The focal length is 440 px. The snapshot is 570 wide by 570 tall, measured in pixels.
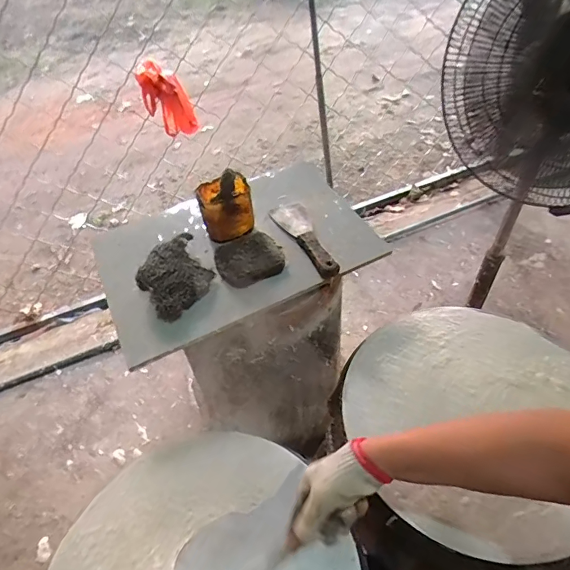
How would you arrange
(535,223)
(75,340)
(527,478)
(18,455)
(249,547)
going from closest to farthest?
1. (527,478)
2. (249,547)
3. (18,455)
4. (75,340)
5. (535,223)

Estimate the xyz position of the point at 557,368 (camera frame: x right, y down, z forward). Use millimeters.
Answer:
(436, 133, 697)

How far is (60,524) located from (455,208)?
219.5cm

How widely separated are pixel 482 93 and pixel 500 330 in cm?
42.3

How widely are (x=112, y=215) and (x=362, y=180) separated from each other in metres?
1.509

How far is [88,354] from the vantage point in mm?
1774

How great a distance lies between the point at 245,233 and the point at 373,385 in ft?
1.162

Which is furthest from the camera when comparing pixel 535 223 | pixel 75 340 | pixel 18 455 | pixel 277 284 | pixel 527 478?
pixel 535 223

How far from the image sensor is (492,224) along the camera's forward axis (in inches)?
90.42

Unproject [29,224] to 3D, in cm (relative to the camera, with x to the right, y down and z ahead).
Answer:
(-145.4, -34.6, 248.2)

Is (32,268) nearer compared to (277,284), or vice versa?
(277,284)

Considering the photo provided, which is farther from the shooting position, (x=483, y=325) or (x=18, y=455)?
(x=18, y=455)

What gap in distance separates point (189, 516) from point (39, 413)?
131.1 cm

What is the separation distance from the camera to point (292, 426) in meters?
1.067

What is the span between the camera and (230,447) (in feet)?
2.100

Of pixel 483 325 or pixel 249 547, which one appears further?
pixel 483 325

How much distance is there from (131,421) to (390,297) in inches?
45.55

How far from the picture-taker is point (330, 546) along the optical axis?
1.807 feet

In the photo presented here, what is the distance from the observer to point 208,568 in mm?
535

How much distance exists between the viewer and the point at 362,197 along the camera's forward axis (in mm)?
2574

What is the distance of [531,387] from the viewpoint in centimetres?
67.2

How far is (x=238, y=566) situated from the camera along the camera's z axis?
1.739 ft

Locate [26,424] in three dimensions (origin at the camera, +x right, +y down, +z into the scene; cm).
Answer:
(-94.3, 50.8, 159.1)
